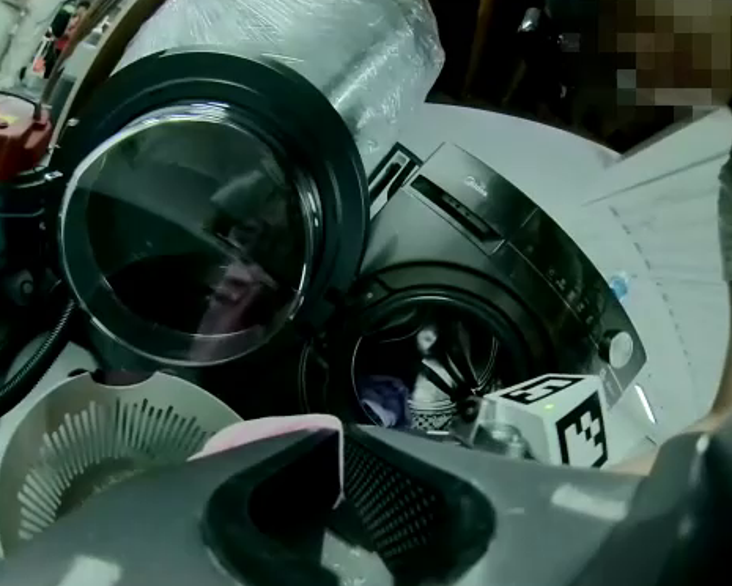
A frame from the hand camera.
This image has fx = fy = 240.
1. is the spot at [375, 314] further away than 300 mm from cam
Yep.
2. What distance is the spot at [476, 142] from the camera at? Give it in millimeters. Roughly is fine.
About 1345 mm.
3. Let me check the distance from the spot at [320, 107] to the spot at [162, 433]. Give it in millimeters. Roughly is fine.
Roughly 543 mm in a straight line.
